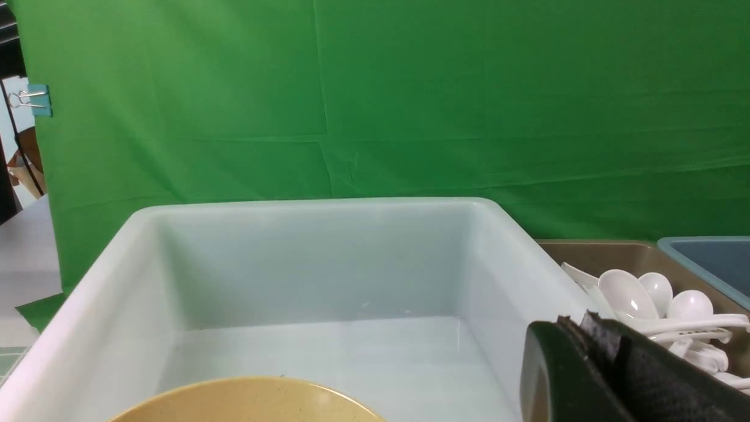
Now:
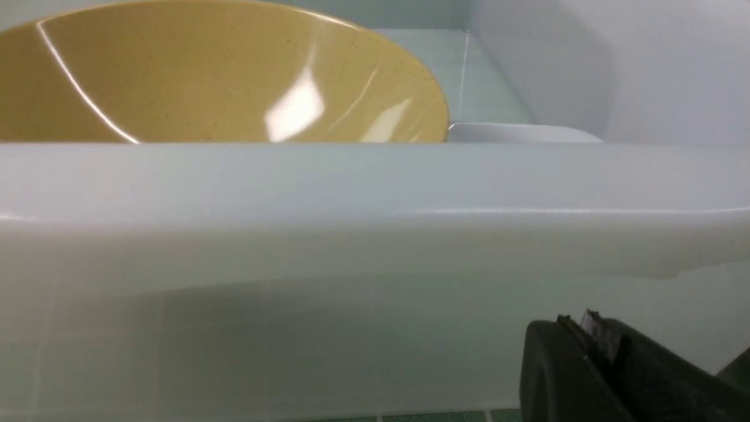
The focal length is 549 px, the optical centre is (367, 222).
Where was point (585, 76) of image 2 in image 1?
hidden
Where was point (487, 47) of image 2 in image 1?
[476, 337]
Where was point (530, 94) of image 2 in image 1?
[518, 401]
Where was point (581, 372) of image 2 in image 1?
on the gripper
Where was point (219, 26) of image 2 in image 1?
[242, 401]
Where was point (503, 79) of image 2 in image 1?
[493, 375]
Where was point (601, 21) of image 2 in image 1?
hidden
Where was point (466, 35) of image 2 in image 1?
[457, 320]
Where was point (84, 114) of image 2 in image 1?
out of view
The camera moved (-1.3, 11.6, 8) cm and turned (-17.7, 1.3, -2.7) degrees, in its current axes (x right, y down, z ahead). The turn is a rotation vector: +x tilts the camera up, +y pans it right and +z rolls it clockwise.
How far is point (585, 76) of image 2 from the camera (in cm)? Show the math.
Same point in image 1: hidden, so can't triangulate
Depth by eye ≈ 38.1 cm
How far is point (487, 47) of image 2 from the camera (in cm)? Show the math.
Same point in image 1: (476, 337)
Lens distortion: small
Corrected for the turn = (476, 337) rotated by (17.7, -1.3, 2.7) degrees = (460, 170)
Shift in y = 170 - 47 = 123 px
Pixels from centre = 170 - 222 = -52 px
Depth = (focal length × move down - pixels from centre × move ahead) / shift = (549 × 11.6 - (-52) × 8) / 123 = (6368.4 - (-416)) / 123 = 6784.4 / 123 = 55.2 cm
